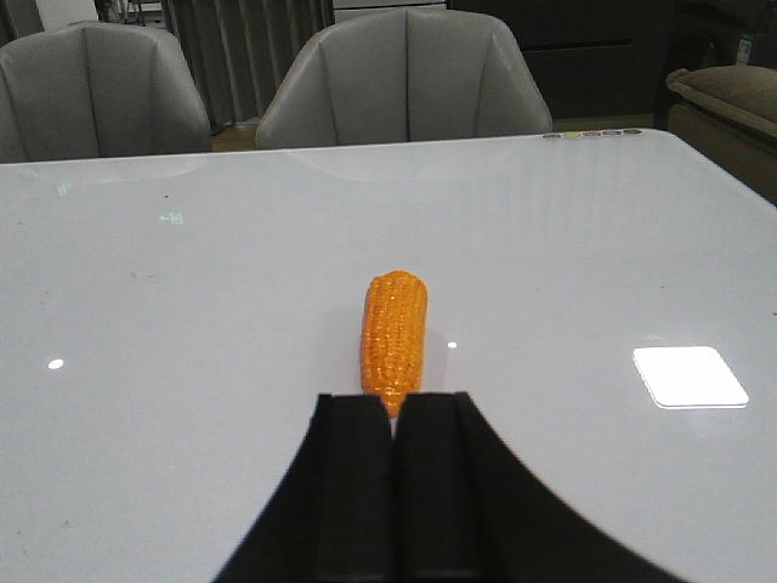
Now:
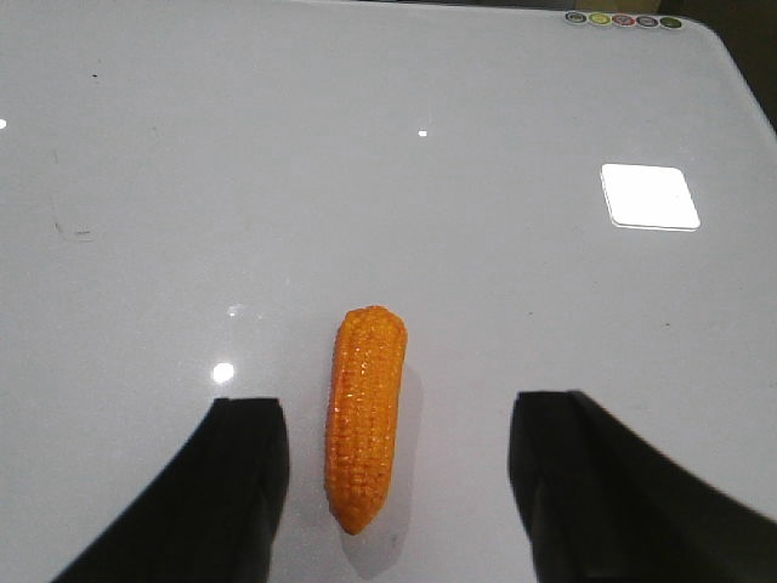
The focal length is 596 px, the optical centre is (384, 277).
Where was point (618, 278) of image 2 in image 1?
[614, 266]
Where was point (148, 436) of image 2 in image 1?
[205, 384]
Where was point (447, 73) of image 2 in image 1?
[448, 173]
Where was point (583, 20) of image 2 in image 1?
[558, 137]
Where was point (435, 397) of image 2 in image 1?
[458, 345]
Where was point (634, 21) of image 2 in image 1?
[601, 134]
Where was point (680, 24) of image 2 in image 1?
[640, 132]
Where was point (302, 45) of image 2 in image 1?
[330, 169]
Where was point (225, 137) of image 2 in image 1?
[268, 219]
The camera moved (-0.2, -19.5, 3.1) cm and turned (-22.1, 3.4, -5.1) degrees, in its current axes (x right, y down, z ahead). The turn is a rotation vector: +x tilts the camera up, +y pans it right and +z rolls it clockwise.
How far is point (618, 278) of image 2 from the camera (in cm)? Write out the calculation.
Match in image 1: (614, 266)
Lens distortion: small
Without the rotation = (614, 266) rotated by (22.1, -3.4, 5.1) degrees = (601, 47)
Disparity in y = 47 - 278 = -231 px
Pixels from centre = 47 - 277 = -230 px
Depth = (focal length × move down - pixels from centre × move ahead) / disparity = (596 × (-19.5) - (-230) × 3.1) / (-231) = (-11622 - (-713)) / (-231) = -10909 / (-231) = 47.2 cm
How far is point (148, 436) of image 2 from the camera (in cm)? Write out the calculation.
Match in image 1: (205, 384)
Lens distortion: small
Without the rotation = (205, 384) rotated by (22.1, -3.4, 5.1) degrees = (164, 132)
Disparity in y = 132 - 436 = -304 px
Pixels from centre = 132 - 277 = -145 px
Depth = (focal length × move down - pixels from centre × move ahead) / disparity = (596 × (-19.5) - (-145) × 3.1) / (-304) = (-11622 - (-449.5)) / (-304) = -11172.5 / (-304) = 36.8 cm
